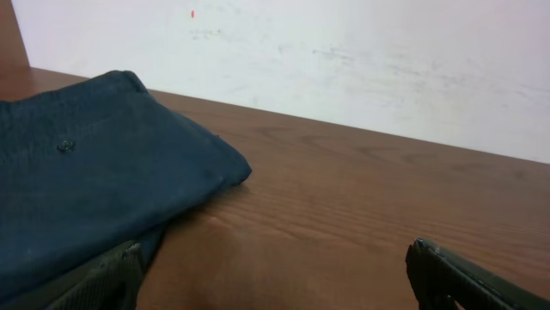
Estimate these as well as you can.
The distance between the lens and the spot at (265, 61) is 21.9 in.
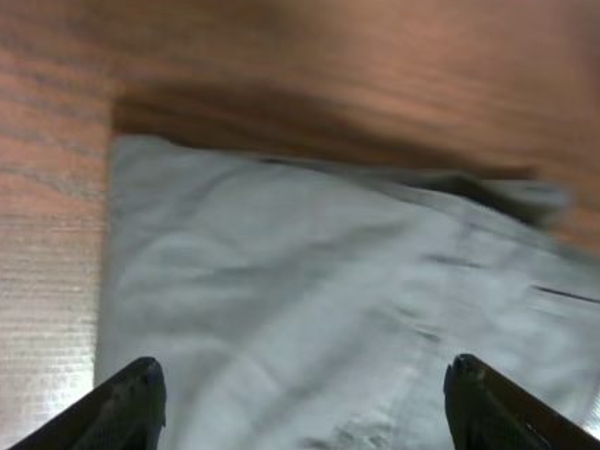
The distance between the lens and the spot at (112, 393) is 2.9 in.
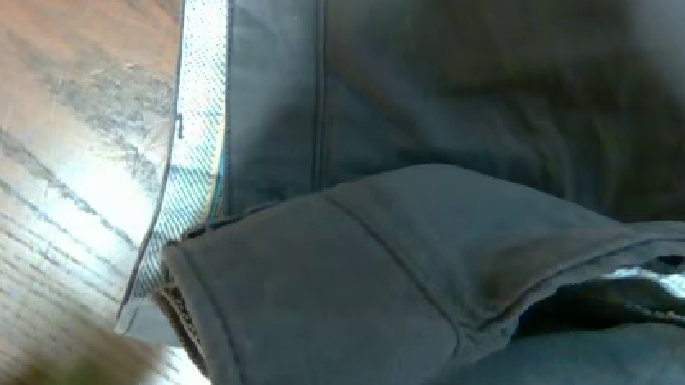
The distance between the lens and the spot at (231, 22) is 7.8 in.
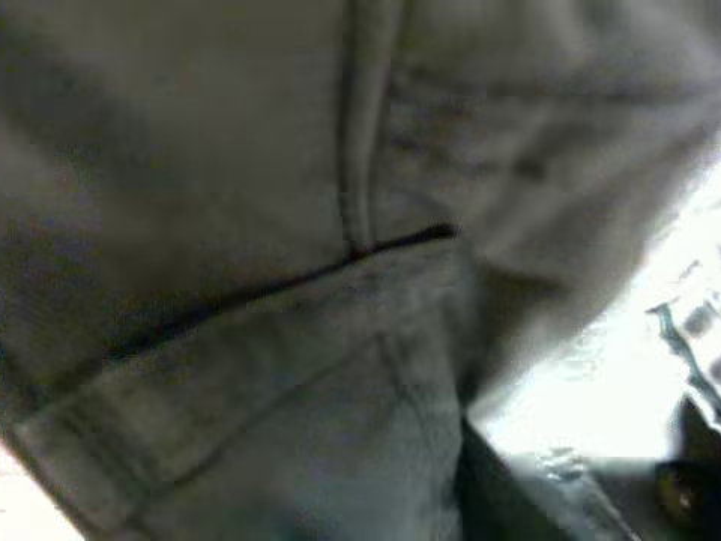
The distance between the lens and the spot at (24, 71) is 2.3 in.
